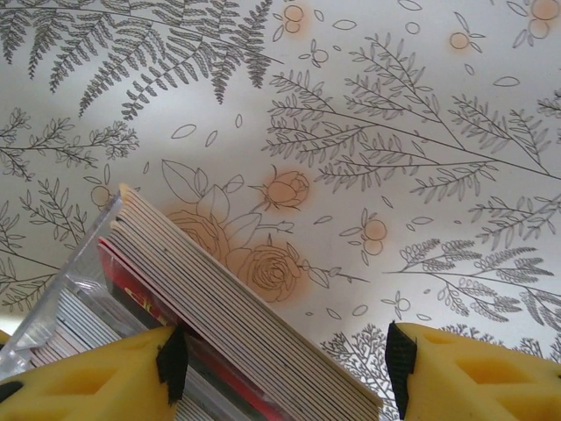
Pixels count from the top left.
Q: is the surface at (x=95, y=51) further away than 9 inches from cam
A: Nope
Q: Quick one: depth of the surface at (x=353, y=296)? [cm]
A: Around 15.8 centimeters
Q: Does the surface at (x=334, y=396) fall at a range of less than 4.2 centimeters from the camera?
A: Nope
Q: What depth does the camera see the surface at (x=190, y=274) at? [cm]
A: Around 9.0 centimeters
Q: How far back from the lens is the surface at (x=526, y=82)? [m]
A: Around 0.159 meters
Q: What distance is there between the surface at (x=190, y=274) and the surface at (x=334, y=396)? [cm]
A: Around 4.9 centimeters
